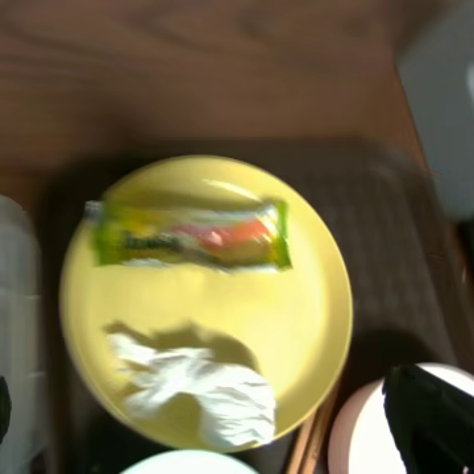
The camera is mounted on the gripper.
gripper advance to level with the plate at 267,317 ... 16.8 cm
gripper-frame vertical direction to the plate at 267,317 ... Down
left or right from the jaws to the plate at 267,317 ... Right
